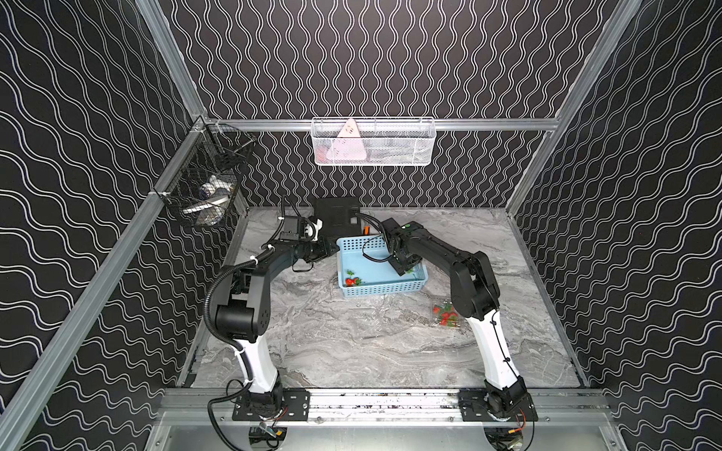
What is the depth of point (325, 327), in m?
0.899
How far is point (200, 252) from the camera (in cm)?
95.4
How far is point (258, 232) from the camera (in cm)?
114.7
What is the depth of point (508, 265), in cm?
104.6
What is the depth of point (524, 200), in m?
1.185
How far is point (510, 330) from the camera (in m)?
0.894
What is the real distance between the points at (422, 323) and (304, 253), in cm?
44.0
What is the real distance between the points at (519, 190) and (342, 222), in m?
0.743
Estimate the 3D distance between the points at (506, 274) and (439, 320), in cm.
33.8
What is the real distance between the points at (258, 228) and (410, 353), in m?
0.764
